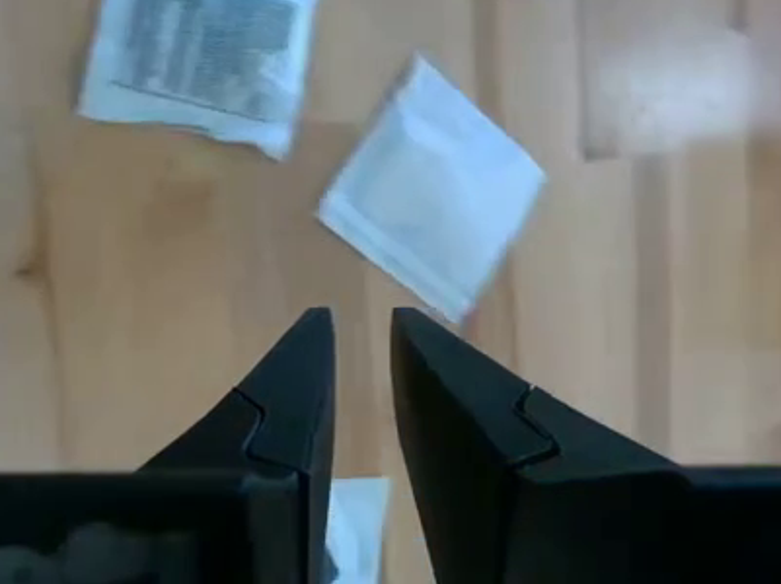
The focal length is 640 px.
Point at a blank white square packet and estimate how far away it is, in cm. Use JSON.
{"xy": [429, 197], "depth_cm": 20.0}
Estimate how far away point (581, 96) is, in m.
0.219
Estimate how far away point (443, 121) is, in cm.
19.9
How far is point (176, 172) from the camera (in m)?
0.169
